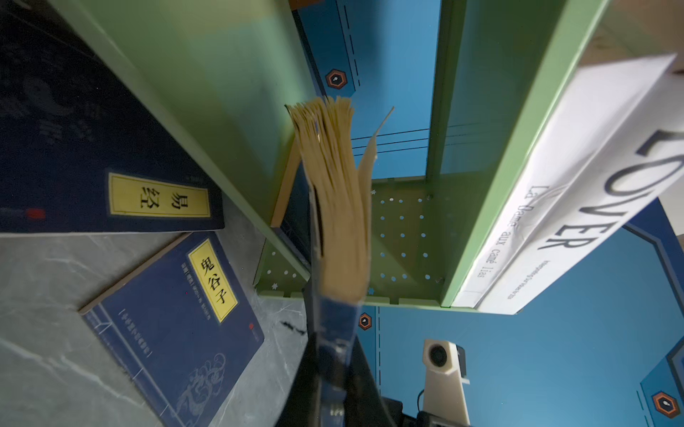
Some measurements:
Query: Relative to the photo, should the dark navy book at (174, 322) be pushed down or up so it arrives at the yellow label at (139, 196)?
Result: Up
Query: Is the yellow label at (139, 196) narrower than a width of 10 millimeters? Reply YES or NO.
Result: NO
